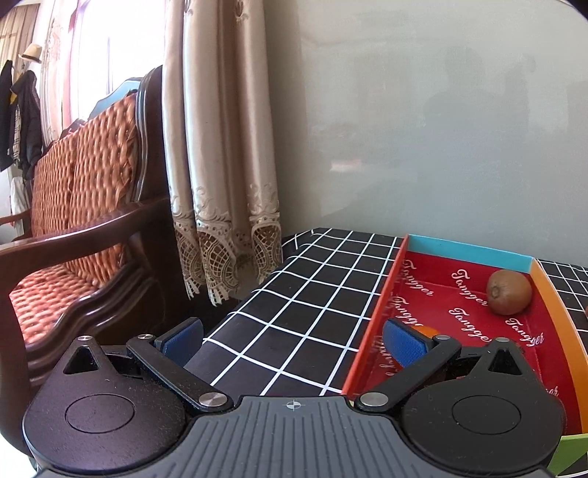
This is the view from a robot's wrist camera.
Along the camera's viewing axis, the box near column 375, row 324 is 7 inches out.
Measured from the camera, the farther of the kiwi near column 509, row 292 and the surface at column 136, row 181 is the surface at column 136, row 181.
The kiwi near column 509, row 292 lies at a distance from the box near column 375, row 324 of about 7 inches.
